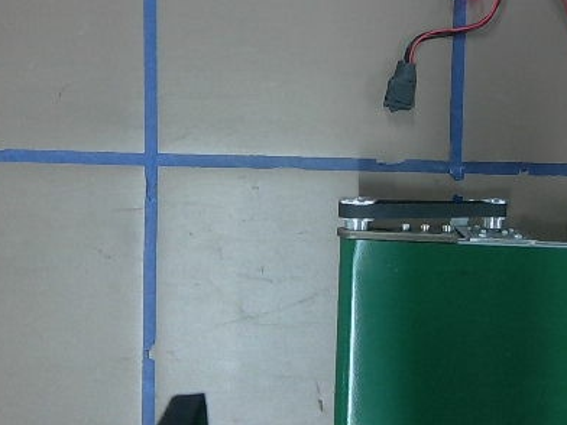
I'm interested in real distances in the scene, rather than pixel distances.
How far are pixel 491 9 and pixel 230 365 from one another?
1.139ft

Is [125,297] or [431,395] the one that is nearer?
[431,395]

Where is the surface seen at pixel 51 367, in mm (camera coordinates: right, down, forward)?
(-184, 124, 571)

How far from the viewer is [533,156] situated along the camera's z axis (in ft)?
1.662

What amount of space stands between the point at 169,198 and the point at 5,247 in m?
0.137

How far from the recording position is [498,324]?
1.487 ft

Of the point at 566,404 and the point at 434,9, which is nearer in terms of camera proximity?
the point at 566,404

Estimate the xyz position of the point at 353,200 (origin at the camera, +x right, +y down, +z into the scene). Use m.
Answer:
(0.048, -0.008, 0.459)

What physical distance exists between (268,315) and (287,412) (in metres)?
0.080

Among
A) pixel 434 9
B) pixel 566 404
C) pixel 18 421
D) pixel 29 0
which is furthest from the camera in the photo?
pixel 18 421

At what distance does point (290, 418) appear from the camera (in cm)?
55.5

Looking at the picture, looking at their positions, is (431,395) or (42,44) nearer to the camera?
(431,395)

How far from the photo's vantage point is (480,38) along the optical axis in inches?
19.66

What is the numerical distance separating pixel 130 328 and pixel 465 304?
26.8 centimetres

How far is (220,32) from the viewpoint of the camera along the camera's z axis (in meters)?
0.521

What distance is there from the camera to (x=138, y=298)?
0.556 meters

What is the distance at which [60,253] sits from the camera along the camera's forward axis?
1.831 ft

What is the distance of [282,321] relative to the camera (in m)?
0.545

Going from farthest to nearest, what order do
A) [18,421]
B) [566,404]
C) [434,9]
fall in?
[18,421] > [434,9] > [566,404]

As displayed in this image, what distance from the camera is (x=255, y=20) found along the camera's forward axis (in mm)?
517

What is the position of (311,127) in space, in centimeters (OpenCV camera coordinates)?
(2.2, -6.6, 52.3)

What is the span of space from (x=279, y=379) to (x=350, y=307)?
0.122m

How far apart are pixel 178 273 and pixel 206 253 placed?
0.027 m
